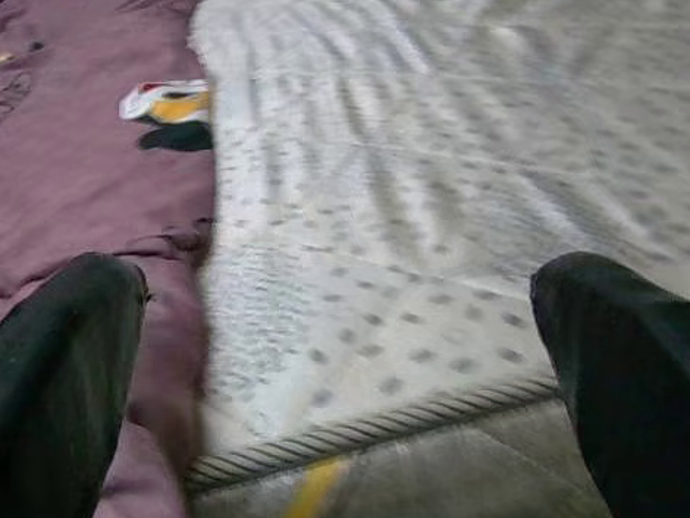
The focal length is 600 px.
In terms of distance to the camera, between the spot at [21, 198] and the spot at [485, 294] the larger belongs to the spot at [21, 198].
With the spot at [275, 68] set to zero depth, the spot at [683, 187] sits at -23.8 cm.
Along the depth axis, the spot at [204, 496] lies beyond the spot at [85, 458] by 14.4 cm.
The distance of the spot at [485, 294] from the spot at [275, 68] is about 34.9 cm.
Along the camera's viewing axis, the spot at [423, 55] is 48.9 cm out.
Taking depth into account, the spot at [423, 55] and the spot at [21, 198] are 32.1 cm apart.
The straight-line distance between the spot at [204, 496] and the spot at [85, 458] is 15.7 cm.
